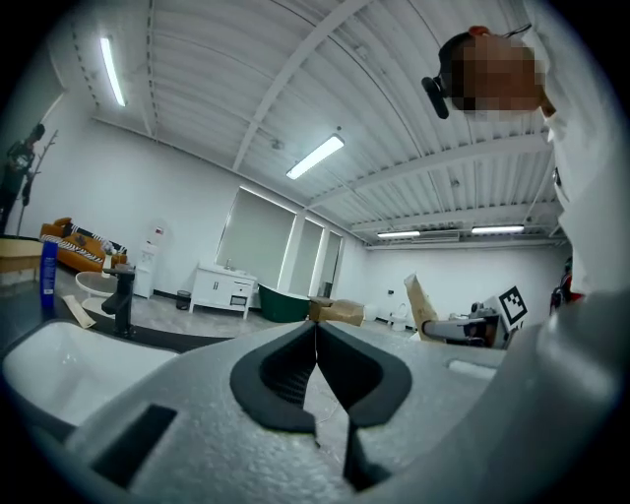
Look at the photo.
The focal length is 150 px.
Measure the surface at [440, 161] to the surface at [279, 309], straight line.

352 cm

So how far away from us is the surface at [235, 263] in this picture?

291 cm

how far is it the surface at [392, 172] to the surface at [366, 289]

411 cm

How far does the camera sit from the surface at [392, 172]?

202 cm

